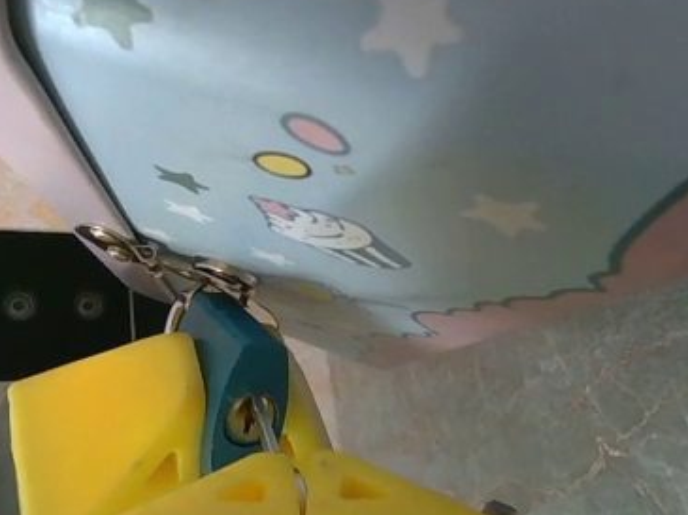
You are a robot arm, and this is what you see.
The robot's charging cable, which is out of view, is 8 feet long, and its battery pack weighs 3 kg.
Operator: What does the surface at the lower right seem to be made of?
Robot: It looks like grey-green marble or a stone-patterned material with pale veins.
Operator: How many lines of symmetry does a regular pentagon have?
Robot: A regular pentagon has five lines of symmetry.
Operator: What is the distance between the camera and the surface at (549, 400)?
Robot: 252 mm
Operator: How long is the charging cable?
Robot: 8 feet
Operator: does the key at (268, 429) exceed 60 mm in distance from the camera
(yes/no)
Robot: yes
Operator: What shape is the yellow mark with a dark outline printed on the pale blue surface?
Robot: It is an oval.
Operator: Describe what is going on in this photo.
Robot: A yellow gripper is close to a teal padlock with a key in it, which hangs from the metal clasp of a pale blue box. The box is decorated with cartoon stars, ovals and a cupcake. A mottled grey-green surface with pale veins is at the lower right.
